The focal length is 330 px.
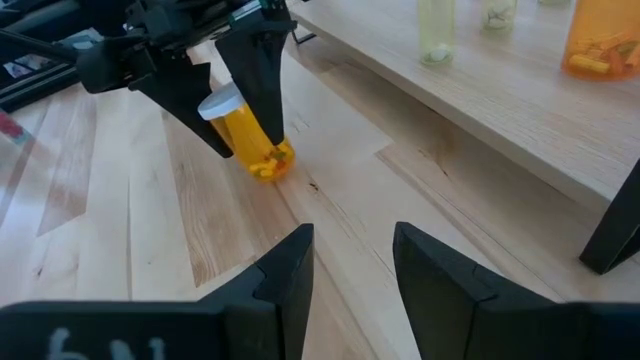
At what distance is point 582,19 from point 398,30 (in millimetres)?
138

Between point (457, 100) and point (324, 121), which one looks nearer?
point (457, 100)

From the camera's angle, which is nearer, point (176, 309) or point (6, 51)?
point (176, 309)

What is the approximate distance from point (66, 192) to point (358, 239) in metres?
0.319

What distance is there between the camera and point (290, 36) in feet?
1.511

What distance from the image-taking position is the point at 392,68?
0.793ft

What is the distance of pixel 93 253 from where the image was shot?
259 mm

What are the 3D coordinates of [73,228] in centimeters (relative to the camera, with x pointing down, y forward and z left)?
(4.2, 28.8, 22.4)

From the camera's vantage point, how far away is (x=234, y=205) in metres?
0.255

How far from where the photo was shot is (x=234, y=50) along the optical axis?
184 mm

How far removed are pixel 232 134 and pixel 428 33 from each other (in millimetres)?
153

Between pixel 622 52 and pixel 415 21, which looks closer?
pixel 622 52

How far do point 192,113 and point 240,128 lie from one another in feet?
0.123

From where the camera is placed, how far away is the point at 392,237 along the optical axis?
19.8 centimetres

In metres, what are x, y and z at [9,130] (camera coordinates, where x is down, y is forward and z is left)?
(-0.071, 0.448, 0.438)

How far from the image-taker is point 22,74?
0.608m

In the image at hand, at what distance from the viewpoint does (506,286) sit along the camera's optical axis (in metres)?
0.062

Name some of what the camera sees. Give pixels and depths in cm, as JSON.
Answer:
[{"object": "orange medicine bottle", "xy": [256, 140], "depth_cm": 22.7}]
